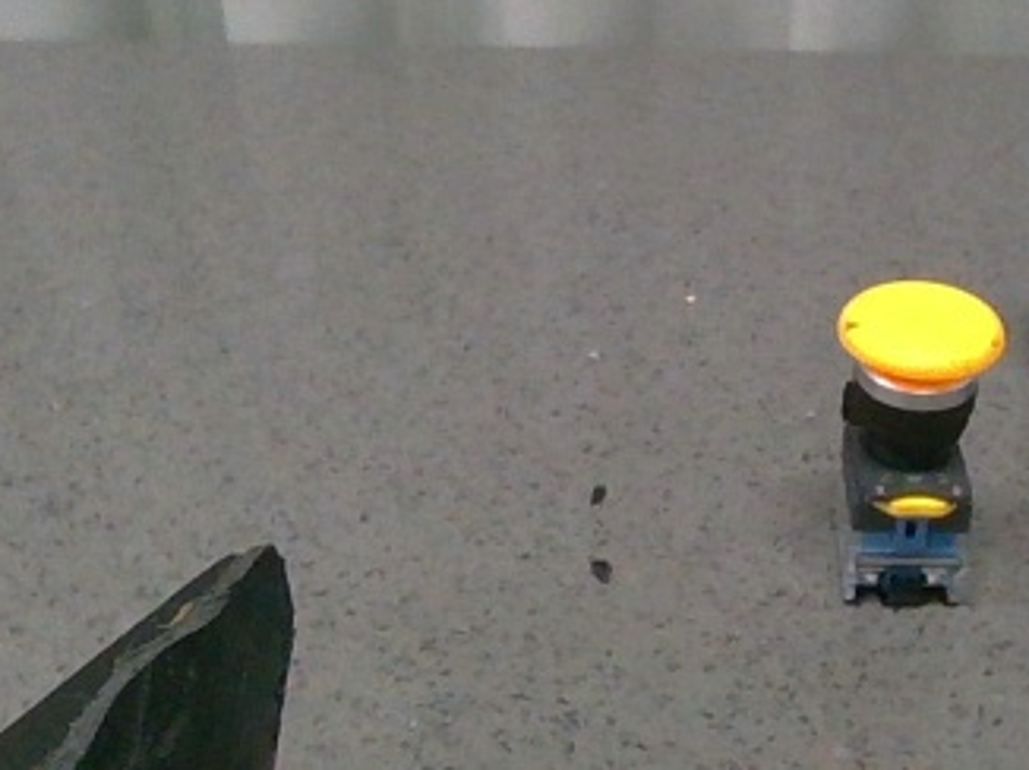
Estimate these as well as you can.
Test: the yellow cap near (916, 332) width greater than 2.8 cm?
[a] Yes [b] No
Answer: [a] Yes
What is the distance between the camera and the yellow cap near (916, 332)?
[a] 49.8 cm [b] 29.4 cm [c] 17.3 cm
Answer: [b] 29.4 cm
